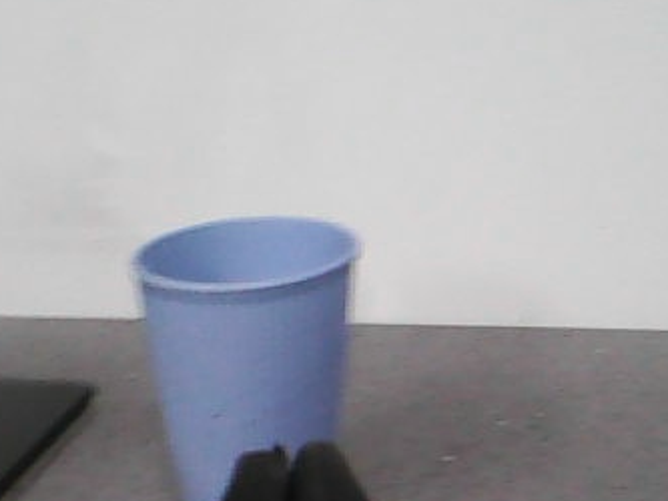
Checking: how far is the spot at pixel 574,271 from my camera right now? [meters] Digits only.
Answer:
0.540
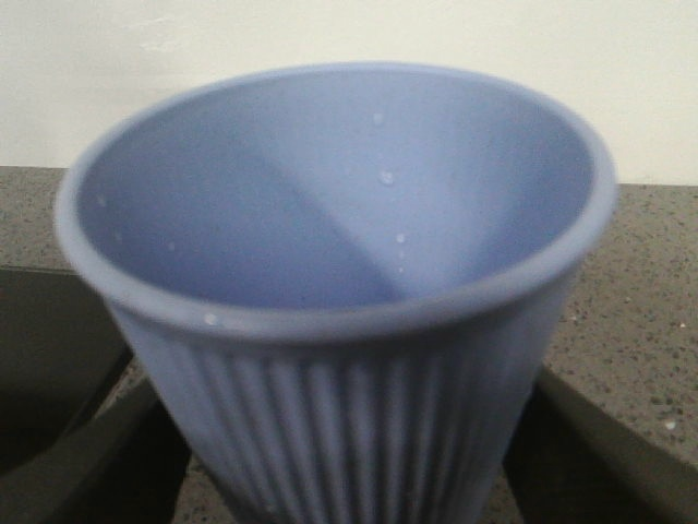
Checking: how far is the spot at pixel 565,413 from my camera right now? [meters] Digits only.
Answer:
0.088
